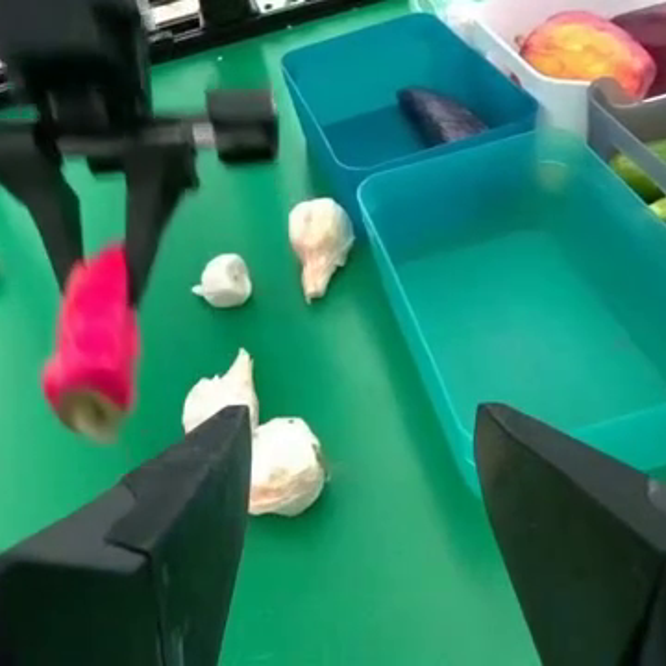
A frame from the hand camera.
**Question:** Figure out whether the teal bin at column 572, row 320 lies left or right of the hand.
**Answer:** right

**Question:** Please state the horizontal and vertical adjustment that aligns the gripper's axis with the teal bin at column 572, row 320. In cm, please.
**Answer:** 14 to the right and 5 down

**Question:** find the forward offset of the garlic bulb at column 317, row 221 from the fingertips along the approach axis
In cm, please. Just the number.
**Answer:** 28

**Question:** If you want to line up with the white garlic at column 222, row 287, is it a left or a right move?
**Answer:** left

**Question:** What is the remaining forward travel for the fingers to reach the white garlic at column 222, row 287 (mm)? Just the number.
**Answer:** 265

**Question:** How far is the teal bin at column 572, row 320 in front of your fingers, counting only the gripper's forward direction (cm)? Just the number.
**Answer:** 21

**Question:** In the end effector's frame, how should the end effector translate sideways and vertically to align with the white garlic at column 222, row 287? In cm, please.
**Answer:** 6 to the left and 5 down

